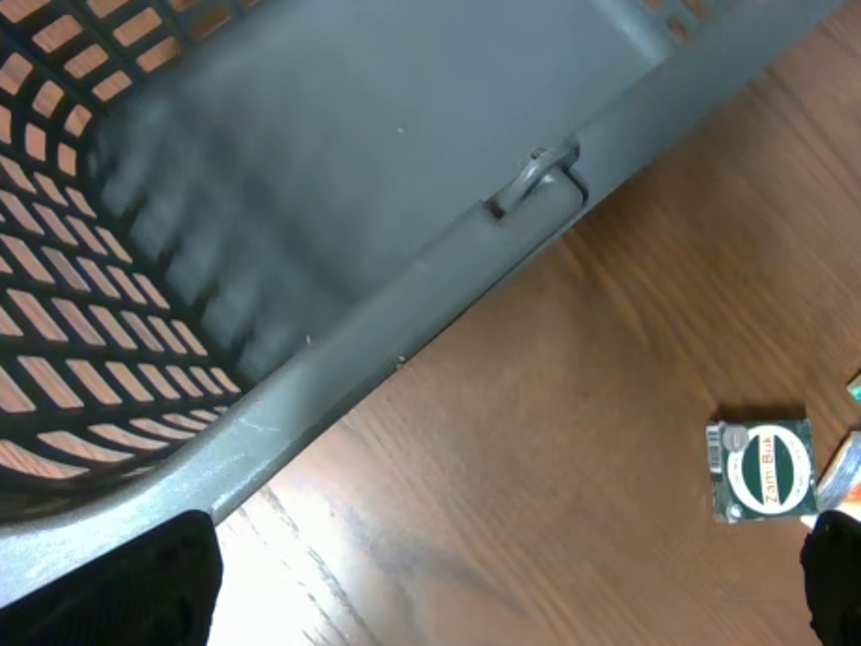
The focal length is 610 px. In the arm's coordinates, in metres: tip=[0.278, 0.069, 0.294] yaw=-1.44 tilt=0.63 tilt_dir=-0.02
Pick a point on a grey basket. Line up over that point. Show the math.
Grey basket: pixel (217, 213)
Going straight down, the gripper lands at: (448, 466)
Gap right in the image: about -0.144 m
Gap up in the image: about 0.148 m
Image right, in the arm's axes = (cos(yaw), sin(yaw)) = (cos(-1.44), sin(-1.44)) = (0.130, -0.991)
Image up, in the arm's axes = (-sin(yaw), cos(yaw)) = (0.991, 0.130)
Move = gap right * image right + gap up * image up = -0.144 * (0.130, -0.991) + 0.148 * (0.991, 0.130) = (0.128, 0.162) m
Target = tip + move = (0.278, 0.069) + (0.128, 0.162) = (0.406, 0.231) m
Distance to move = sqrt(0.128^2 + 0.162^2) = 0.206 m
Lined up already (within 0.02 m)? 0.206 >= 0.02, so no
